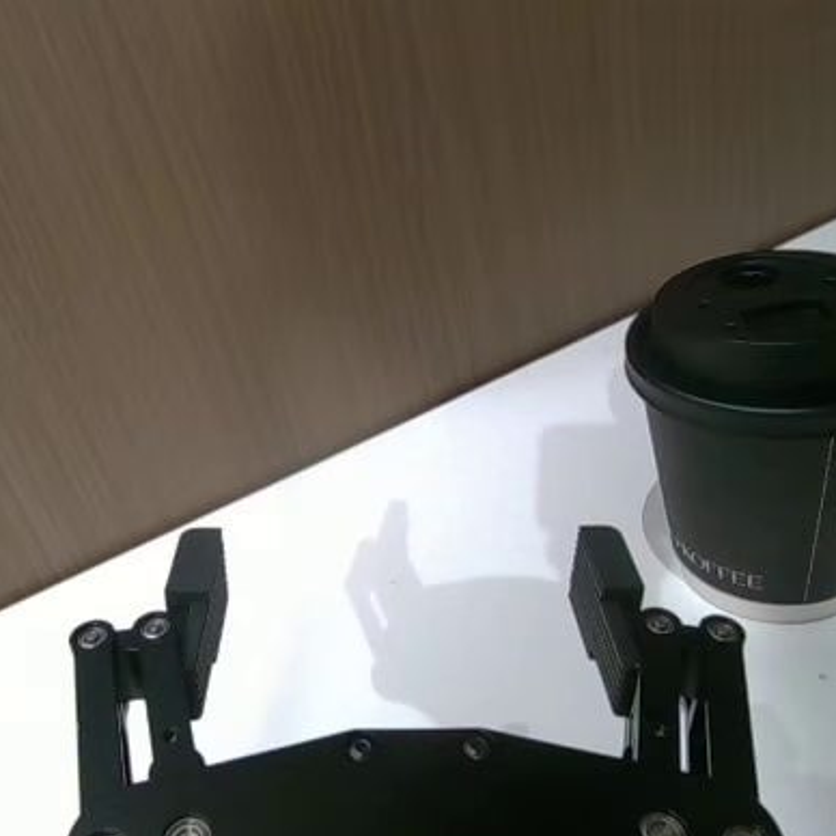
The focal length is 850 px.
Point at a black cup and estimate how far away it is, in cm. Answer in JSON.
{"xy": [785, 367], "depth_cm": 22.6}
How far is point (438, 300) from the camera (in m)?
0.42
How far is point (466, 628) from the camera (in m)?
0.30
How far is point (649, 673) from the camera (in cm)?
14.8
